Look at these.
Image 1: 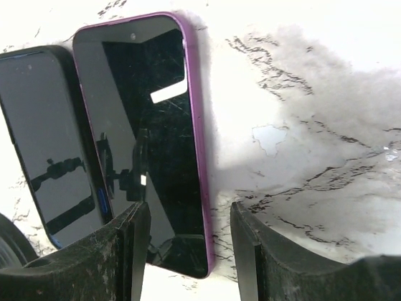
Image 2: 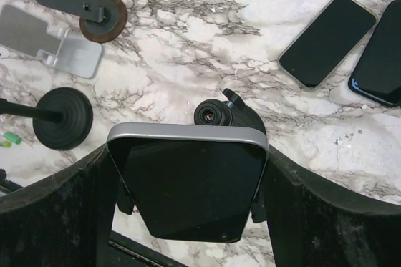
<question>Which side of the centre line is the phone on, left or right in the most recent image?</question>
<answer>right</answer>
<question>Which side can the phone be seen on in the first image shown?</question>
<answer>left</answer>
